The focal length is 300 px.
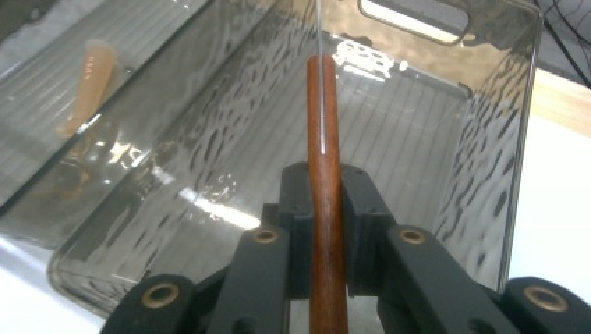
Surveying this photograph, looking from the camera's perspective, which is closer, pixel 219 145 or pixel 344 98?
pixel 219 145

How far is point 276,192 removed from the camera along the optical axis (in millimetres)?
208

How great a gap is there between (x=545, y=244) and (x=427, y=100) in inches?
5.26

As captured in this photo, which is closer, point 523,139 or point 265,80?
point 523,139

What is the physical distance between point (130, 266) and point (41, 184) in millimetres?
60

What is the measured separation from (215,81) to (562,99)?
0.973 feet

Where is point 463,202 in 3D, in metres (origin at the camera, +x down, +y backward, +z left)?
(0.021, -0.179, -0.100)

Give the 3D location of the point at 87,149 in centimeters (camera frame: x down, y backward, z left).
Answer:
(-0.8, -13.6, 9.4)

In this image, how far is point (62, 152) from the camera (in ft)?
0.411

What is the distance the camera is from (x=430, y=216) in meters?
0.207

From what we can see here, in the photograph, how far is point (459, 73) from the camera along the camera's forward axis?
25.7 cm

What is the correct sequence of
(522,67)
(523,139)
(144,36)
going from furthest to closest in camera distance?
(144,36), (522,67), (523,139)

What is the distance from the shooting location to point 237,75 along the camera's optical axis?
22.3 centimetres

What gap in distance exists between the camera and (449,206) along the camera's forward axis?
0.639 feet

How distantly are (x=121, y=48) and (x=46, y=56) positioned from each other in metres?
0.056

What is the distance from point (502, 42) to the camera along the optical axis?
0.224 meters

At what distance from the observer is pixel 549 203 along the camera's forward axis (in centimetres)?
22.0

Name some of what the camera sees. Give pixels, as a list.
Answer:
- utensil (324,139)
